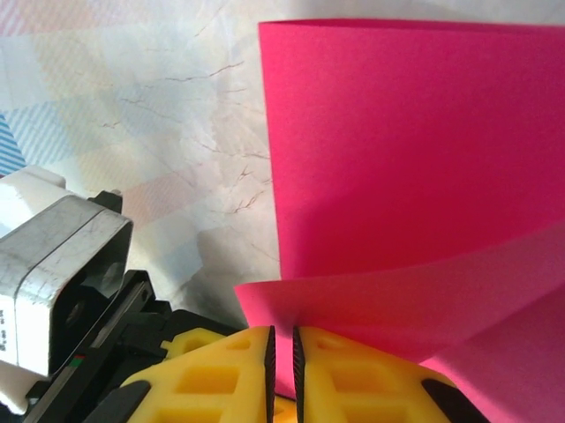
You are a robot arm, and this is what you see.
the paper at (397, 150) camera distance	2.7 inches
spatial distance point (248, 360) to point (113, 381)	3.8 inches
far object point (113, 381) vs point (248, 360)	point (113, 381)
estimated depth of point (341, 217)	3.4 inches
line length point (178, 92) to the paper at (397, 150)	3.3 inches
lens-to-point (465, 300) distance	2.7 inches
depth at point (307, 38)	2.9 inches
